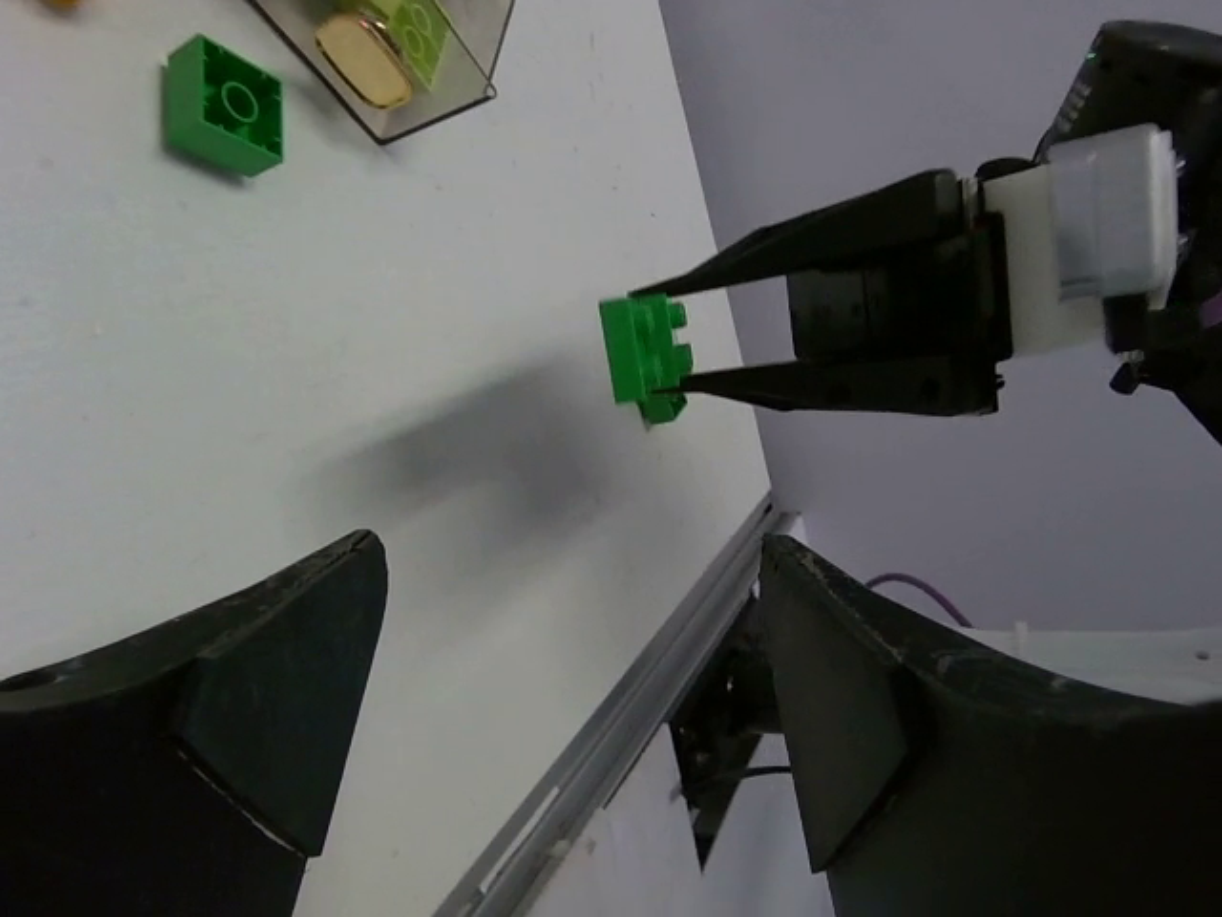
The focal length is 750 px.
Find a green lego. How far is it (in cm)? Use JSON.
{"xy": [222, 115], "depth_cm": 25.0}
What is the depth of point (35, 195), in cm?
21.4
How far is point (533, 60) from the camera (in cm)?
46.6
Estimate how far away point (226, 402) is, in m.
0.259
